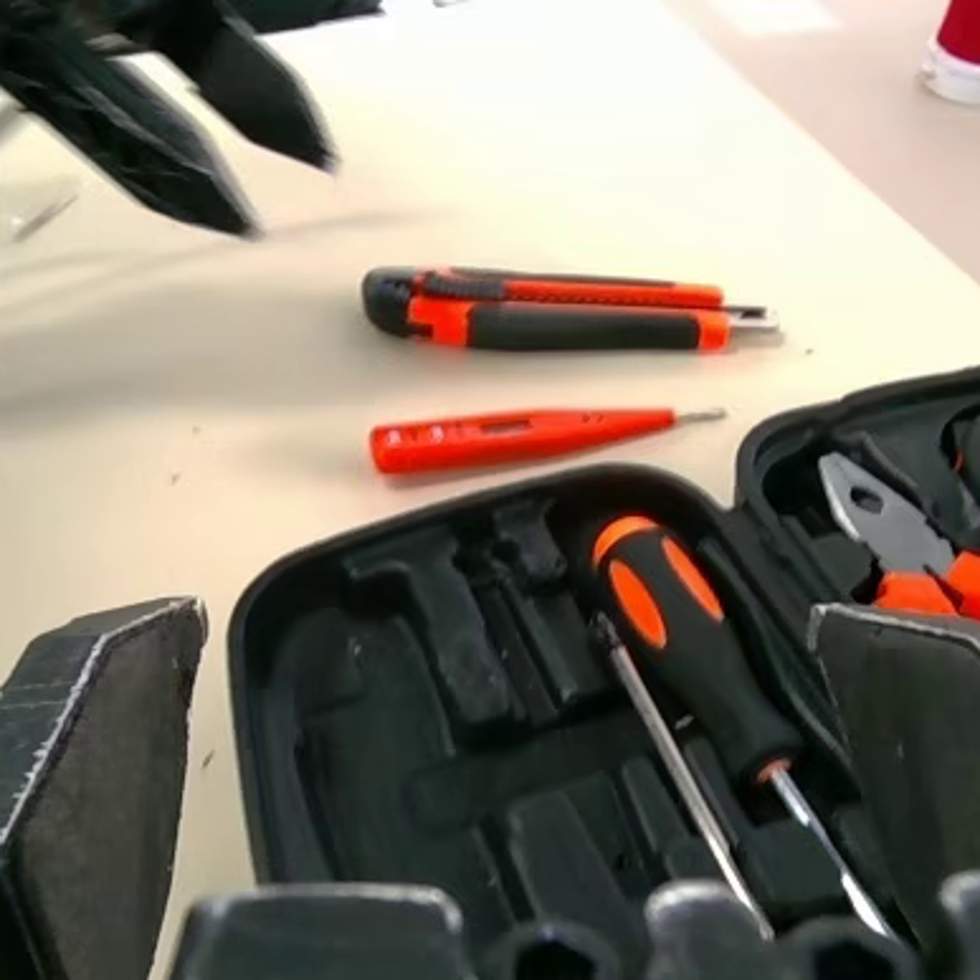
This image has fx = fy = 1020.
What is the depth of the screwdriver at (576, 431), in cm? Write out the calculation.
Actual size ≈ 12.3 cm
Edges: (370, 451), (721, 418)
Size in pixels = √((721 - 370)² + (451 - 418)²) = 353 px
Distance = focal length × actual size / size in pixels = 1020 × 12.3 / 353 = 35.5 cm
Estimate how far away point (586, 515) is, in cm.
29.7
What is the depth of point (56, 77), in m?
0.29
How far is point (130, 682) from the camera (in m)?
0.08
